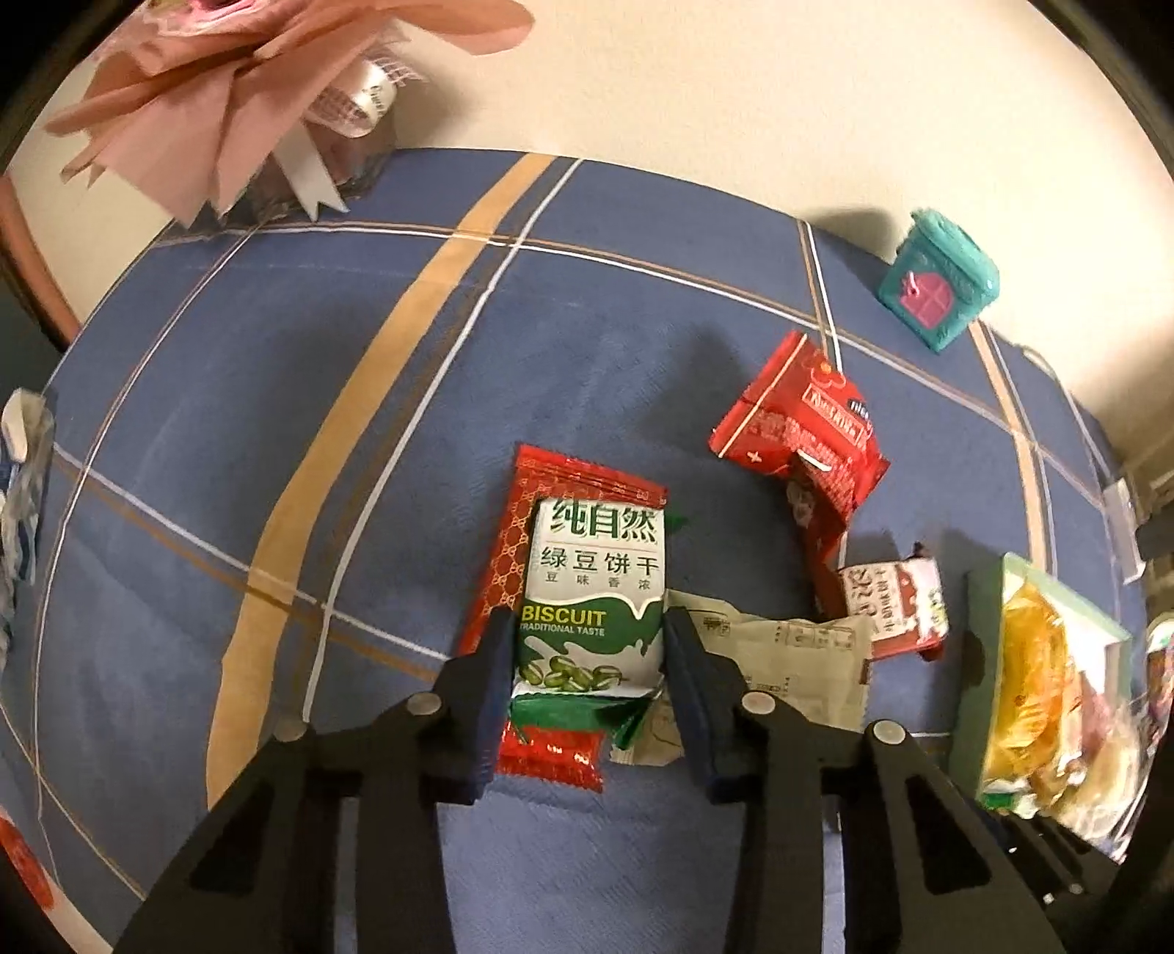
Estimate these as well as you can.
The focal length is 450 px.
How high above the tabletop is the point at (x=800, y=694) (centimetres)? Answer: 3.1
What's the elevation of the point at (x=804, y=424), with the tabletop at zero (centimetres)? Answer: 4.4
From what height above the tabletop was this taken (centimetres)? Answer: 16.3
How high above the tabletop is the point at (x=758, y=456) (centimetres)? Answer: 3.5
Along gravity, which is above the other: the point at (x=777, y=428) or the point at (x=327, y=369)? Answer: point at (x=777, y=428)
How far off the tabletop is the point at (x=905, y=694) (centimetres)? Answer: 0.0
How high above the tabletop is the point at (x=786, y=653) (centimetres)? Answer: 3.2
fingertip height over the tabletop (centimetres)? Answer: 3.0
